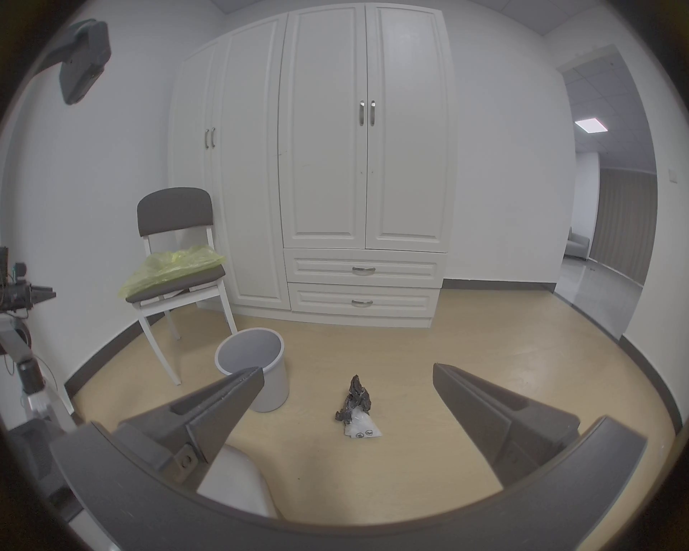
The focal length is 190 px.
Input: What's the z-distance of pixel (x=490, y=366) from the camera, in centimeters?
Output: Estimated at 68.4 centimeters.
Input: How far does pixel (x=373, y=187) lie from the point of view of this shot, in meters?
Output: The depth is 0.747 meters.
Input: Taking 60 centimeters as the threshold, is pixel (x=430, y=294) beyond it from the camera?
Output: yep
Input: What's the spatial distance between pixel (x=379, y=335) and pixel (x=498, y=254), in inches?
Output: Roughly 50.2 inches.
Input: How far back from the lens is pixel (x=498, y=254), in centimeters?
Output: Somewhere near 130.0 centimeters.
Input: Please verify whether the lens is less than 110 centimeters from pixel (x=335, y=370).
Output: yep
